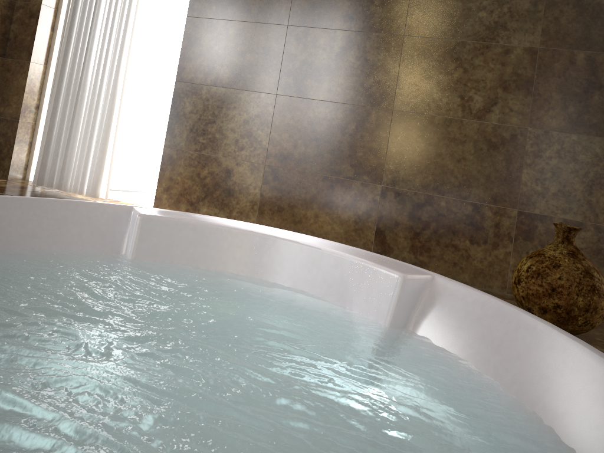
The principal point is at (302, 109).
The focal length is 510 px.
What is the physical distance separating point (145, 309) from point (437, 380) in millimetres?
633

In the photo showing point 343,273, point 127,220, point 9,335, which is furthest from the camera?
point 127,220

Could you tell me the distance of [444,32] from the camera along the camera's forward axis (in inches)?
92.9

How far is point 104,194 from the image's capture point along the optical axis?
110 inches

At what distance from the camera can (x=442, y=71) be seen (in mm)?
2342

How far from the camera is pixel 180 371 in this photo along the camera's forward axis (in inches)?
34.8

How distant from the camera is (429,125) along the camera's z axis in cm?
233

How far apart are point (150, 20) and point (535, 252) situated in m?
2.96

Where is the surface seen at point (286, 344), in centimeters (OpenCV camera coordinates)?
(-3, 49, 106)

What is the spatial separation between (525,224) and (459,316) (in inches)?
43.6

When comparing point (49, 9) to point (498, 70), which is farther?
point (49, 9)

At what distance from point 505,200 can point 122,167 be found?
248 centimetres

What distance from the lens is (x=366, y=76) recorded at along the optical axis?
2.44 metres

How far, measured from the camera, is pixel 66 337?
943mm

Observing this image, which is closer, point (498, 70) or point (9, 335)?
point (9, 335)

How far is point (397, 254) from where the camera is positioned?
2314 millimetres

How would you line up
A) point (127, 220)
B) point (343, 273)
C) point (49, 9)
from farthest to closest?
point (49, 9) > point (127, 220) > point (343, 273)

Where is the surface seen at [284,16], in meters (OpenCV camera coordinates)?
(-0.09, -0.47, 2.60)

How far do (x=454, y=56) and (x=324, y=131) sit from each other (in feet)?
2.29

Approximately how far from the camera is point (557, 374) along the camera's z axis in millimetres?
957

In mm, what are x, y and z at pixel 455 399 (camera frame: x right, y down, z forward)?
(283, 536, 943)

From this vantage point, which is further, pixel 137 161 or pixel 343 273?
pixel 137 161

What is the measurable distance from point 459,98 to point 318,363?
5.15ft
